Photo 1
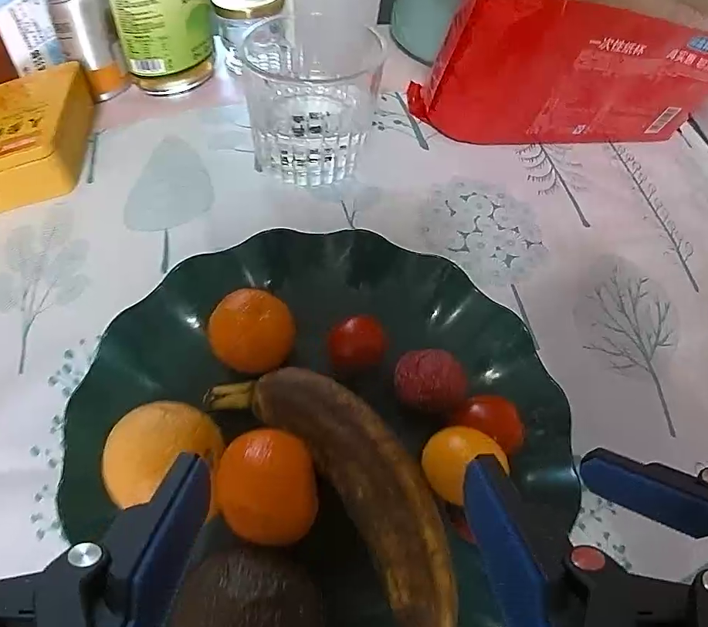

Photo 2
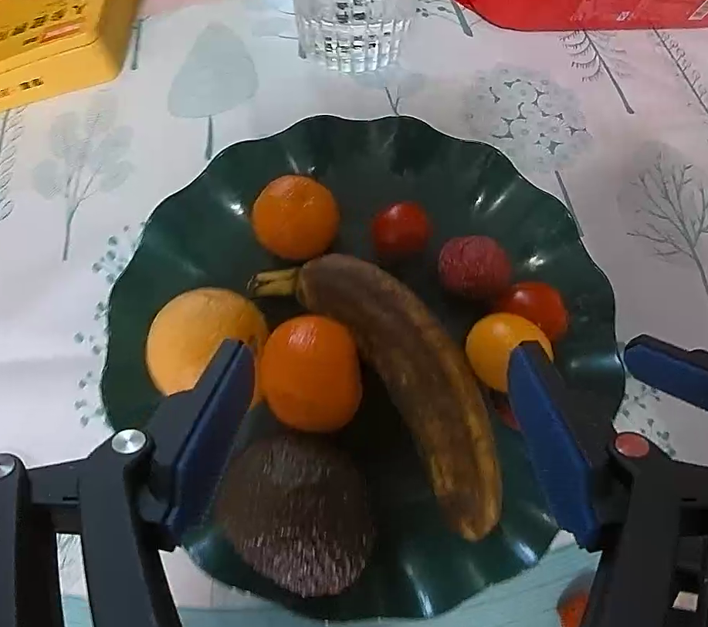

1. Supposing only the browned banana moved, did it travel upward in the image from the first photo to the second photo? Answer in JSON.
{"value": "yes"}
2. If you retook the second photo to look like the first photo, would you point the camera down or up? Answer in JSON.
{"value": "up"}
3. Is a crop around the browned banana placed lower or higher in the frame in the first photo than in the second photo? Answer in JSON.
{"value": "lower"}
